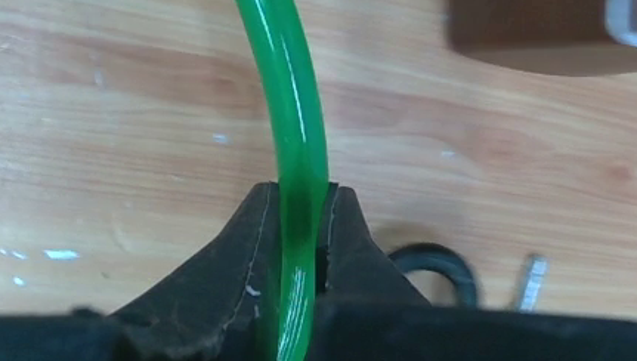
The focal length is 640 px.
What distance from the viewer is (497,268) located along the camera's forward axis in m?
0.209

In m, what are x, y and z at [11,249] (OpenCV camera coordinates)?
(-0.084, 0.018, 0.174)

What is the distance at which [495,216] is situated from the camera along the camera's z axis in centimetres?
20.4

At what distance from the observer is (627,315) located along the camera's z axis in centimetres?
22.6

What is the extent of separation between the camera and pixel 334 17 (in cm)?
17.7

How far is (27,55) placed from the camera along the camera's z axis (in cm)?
16.2

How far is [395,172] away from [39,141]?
0.331 ft

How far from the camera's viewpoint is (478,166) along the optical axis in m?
0.198

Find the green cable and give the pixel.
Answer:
(283, 71)

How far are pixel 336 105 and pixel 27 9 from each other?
8.6 cm

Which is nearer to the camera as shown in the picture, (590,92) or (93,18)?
(93,18)

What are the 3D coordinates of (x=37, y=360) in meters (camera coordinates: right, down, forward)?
(-0.015, 0.009, 0.034)

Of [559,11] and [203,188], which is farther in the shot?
[203,188]

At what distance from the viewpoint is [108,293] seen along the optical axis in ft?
0.601

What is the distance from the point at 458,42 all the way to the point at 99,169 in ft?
0.352

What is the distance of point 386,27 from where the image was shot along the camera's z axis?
0.592ft

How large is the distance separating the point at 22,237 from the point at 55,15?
61 mm

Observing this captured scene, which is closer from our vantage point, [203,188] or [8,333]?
[8,333]
